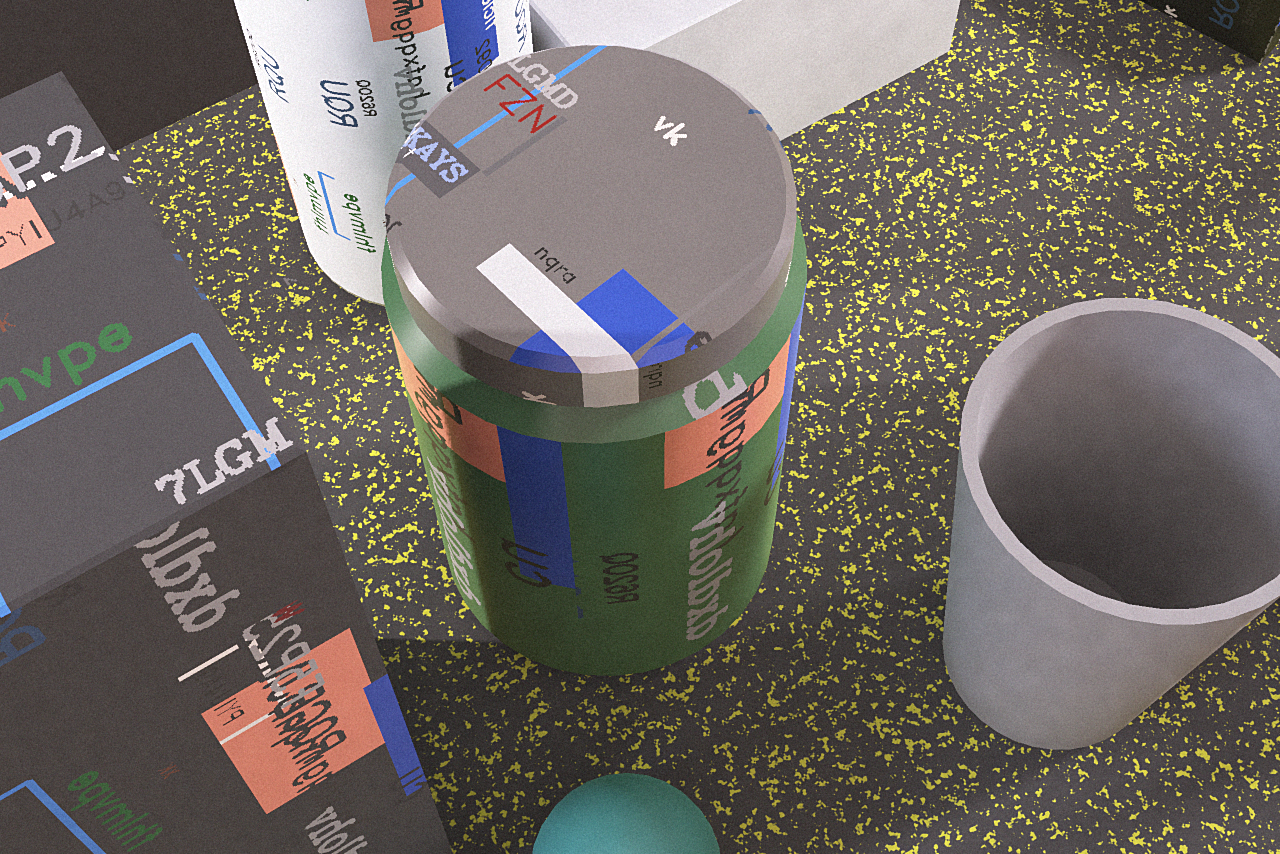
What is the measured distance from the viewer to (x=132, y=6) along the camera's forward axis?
90.1cm

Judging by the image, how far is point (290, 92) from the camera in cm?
37.9

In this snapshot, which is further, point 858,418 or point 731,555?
point 858,418

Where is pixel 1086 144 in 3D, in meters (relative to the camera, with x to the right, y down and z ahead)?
(0.125, -0.079, 0.474)

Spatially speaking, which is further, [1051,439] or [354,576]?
[354,576]

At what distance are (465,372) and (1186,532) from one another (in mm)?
168

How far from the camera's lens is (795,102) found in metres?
0.464

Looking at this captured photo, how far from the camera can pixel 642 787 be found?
1.135ft

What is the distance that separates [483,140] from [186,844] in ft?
0.429

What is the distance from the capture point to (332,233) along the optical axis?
42.3cm

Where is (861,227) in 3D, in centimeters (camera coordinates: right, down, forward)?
(6.0, -5.4, 46.0)

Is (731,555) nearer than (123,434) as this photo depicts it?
No

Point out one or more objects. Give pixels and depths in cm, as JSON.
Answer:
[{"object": "cup", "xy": [1114, 506], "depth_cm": 38.2}]

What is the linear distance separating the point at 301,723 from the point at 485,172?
103 mm

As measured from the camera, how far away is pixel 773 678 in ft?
1.295

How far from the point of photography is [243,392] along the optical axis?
8.06 inches

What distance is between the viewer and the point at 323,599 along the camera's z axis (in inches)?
9.12

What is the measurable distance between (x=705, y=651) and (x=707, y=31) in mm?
152
